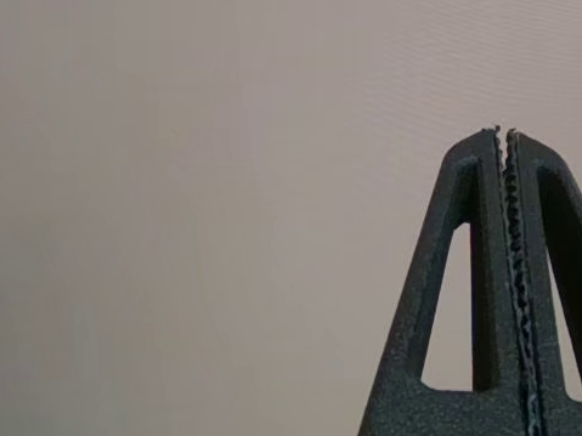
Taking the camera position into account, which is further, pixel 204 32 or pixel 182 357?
pixel 182 357

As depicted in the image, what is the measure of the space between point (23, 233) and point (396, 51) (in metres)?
0.247

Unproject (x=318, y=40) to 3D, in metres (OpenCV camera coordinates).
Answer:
(0.016, -0.094, 0.414)

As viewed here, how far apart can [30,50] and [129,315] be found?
21.1 cm

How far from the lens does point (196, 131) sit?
1.482ft

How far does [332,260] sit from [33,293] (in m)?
0.191

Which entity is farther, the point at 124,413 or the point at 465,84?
the point at 124,413

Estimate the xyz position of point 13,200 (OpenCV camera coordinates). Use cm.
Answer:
(-15.4, -1.0, 47.9)

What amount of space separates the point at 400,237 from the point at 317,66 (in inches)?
5.92

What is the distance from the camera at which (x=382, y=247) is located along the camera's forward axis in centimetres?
53.1

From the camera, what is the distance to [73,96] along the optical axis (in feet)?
1.413

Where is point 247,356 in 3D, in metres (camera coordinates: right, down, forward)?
(-0.030, 0.103, 0.604)

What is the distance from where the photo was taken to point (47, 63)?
417 millimetres

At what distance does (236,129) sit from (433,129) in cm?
11.4

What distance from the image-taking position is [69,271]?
523 millimetres

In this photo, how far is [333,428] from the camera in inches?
27.26

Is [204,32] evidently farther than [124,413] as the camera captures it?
No

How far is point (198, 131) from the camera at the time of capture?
0.452 metres

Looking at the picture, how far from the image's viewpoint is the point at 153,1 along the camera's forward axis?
0.395 m

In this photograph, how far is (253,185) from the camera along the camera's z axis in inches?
19.01

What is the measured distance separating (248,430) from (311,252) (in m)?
0.225
